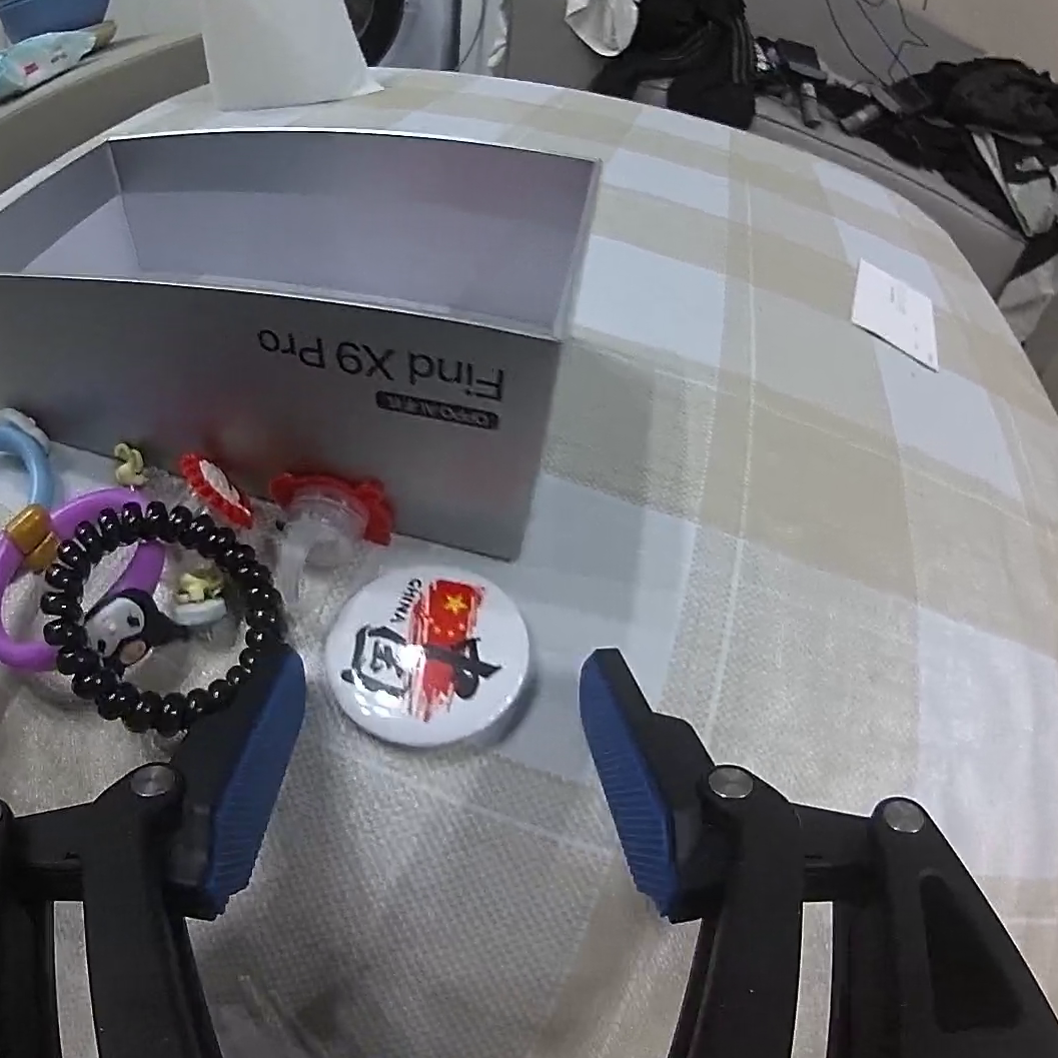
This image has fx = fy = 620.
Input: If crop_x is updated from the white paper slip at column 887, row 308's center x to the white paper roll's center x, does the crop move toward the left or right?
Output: Left
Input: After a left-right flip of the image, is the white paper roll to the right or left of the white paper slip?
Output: Right
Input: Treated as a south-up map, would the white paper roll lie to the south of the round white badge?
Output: Yes
